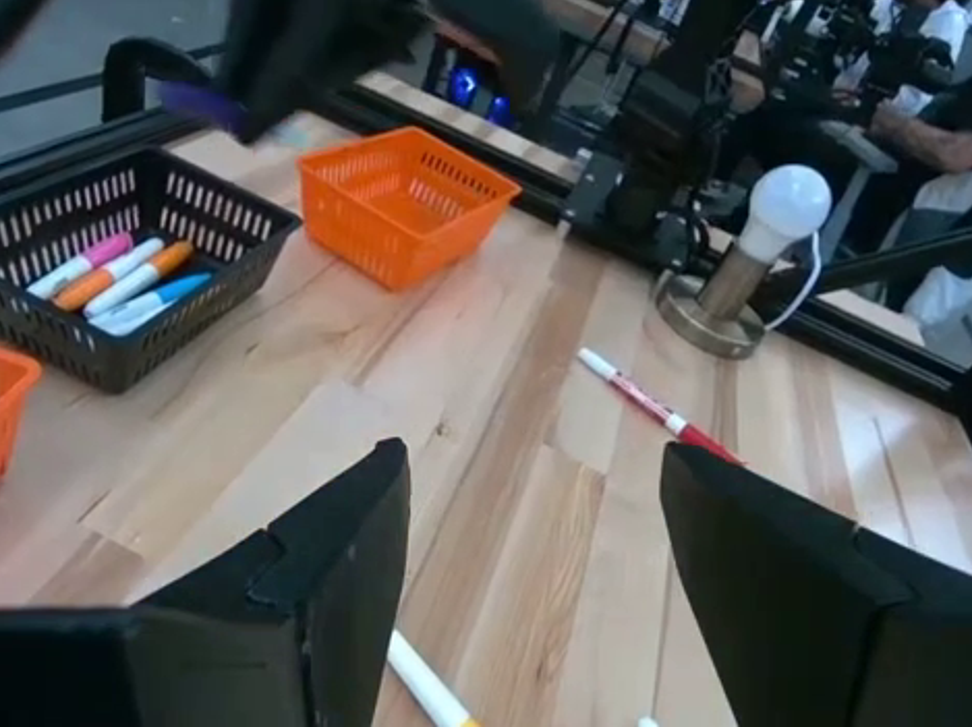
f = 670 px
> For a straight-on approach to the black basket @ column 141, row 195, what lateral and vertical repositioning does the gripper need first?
22.2 centimetres to the left, 1.0 centimetres up
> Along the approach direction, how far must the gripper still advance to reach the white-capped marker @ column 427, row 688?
10.8 centimetres
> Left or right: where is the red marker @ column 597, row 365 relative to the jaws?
Right
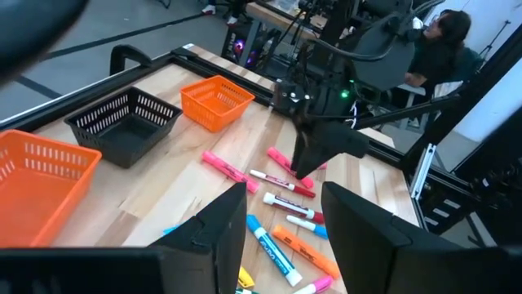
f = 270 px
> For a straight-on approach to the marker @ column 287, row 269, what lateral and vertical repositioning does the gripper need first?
2.4 centimetres to the right, 22.7 centimetres down
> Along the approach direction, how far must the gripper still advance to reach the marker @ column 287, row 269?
19.3 centimetres
